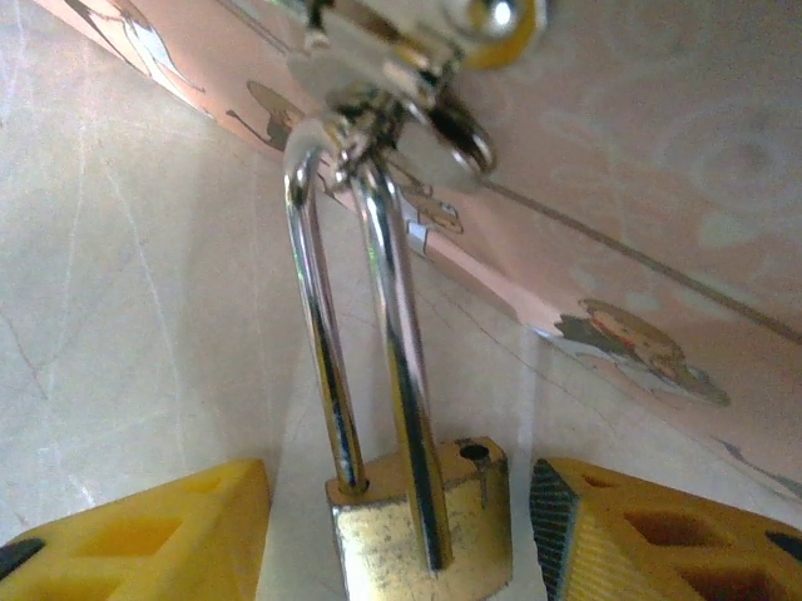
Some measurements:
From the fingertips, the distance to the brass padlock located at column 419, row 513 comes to 3 cm.
